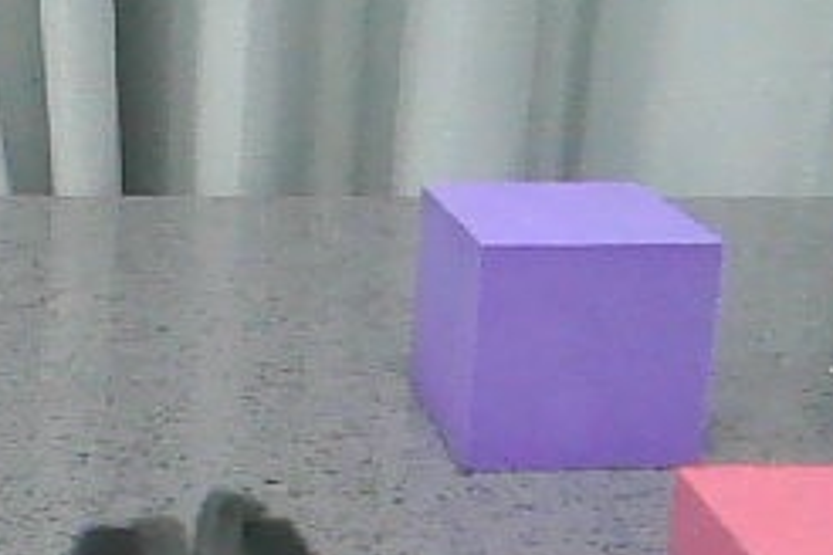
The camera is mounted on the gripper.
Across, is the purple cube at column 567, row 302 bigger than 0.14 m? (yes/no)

no

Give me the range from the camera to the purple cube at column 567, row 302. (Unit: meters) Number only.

0.406

